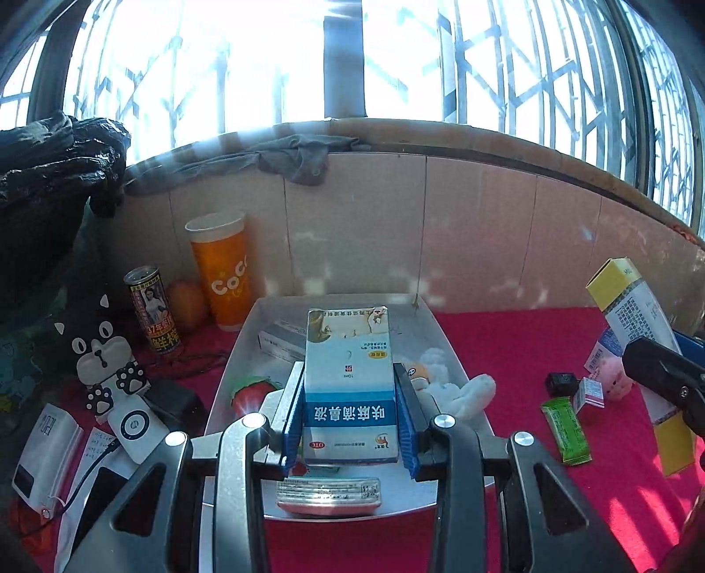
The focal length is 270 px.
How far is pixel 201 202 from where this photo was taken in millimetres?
347

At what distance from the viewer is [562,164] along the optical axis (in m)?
0.341

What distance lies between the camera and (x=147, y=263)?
0.388m

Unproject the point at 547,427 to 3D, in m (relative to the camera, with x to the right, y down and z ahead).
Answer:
(0.226, 0.145, 0.221)

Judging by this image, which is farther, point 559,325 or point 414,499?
point 559,325

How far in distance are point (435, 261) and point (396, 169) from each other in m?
0.149

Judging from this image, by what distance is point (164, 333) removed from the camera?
29.9 cm

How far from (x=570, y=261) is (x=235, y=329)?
24.05 inches

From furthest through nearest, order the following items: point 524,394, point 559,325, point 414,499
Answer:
point 559,325 → point 524,394 → point 414,499

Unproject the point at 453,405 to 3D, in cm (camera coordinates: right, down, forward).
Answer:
(9.0, 9.1, 20.8)

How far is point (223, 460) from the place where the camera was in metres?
0.059

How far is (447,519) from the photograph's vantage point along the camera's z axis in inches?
1.67

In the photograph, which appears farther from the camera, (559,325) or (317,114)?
(317,114)

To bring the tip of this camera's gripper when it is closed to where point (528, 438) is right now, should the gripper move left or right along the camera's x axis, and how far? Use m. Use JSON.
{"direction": "right", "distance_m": 0.056}

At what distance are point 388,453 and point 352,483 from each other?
98mm

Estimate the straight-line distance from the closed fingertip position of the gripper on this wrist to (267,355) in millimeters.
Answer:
237

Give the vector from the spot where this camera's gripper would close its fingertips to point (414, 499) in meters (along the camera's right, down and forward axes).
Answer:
(0.056, 0.136, 0.049)

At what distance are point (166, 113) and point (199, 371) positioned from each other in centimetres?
60.8

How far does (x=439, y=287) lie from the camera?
41.9cm

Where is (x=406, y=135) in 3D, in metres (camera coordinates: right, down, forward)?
(0.085, -0.239, 0.339)

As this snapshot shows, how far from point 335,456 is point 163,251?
44.8 centimetres

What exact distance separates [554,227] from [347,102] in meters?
0.422

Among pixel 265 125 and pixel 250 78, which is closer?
pixel 265 125

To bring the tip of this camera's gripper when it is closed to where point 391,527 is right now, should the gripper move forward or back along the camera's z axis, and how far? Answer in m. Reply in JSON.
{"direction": "forward", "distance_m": 0.029}

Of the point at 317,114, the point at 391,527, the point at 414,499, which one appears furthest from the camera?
the point at 317,114

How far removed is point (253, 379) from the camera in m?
0.251

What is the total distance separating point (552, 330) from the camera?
1.225ft
